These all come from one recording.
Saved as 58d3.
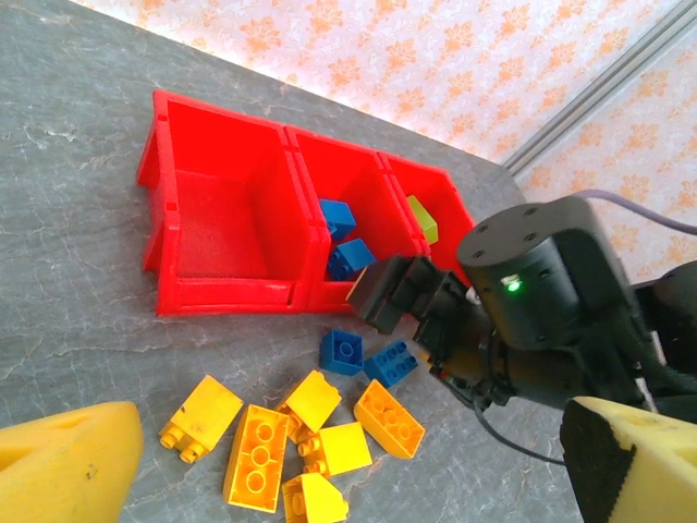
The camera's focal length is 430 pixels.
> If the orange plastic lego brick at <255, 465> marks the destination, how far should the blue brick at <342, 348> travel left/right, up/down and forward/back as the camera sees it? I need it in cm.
left: 5.8, down: 5.8, back: 10.0
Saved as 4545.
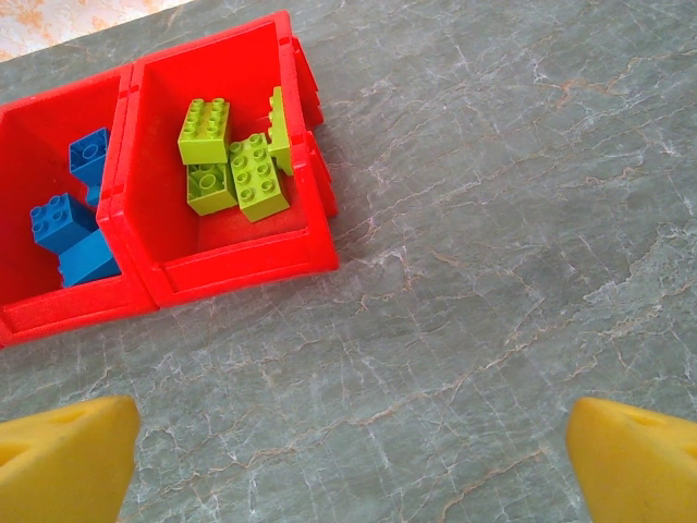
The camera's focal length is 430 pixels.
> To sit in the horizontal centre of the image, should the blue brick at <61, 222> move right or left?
right
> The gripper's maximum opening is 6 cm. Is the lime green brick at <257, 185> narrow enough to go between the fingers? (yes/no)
Yes.
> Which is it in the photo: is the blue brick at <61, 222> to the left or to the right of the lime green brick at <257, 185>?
left
